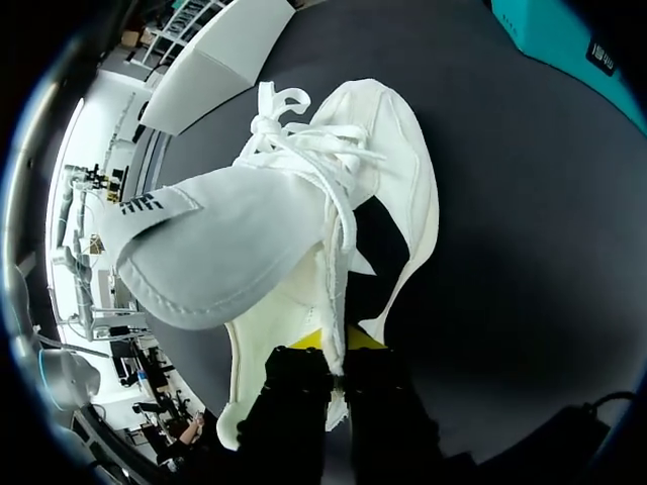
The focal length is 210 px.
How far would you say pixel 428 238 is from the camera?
0.444ft

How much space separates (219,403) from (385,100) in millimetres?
527

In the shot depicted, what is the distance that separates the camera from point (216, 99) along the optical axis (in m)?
0.289

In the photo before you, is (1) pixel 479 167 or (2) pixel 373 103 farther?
(1) pixel 479 167

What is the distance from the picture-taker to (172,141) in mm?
447

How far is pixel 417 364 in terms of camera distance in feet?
0.501

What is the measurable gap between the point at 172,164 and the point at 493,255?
2.229 feet

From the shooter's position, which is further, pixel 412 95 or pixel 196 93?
pixel 196 93

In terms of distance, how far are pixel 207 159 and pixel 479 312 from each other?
1.447ft

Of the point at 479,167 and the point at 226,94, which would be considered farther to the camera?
the point at 226,94

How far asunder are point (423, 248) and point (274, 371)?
115mm

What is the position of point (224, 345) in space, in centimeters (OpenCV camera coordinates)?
(-17.3, 14.7, 26.7)

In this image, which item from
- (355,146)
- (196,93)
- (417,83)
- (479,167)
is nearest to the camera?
(355,146)

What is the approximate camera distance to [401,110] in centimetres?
11.8

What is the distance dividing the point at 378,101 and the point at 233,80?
0.303 meters

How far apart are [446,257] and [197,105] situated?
0.509m

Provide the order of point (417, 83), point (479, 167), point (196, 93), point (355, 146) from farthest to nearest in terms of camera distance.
point (196, 93), point (417, 83), point (479, 167), point (355, 146)

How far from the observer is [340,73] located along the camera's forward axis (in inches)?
7.65

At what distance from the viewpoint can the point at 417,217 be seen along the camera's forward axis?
0.124 meters

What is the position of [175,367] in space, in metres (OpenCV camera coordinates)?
(-0.472, 0.344, 0.406)

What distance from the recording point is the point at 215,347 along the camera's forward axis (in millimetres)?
280

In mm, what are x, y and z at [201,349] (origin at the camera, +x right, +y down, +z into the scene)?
(-258, 189, 307)

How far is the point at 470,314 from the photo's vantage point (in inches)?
5.38
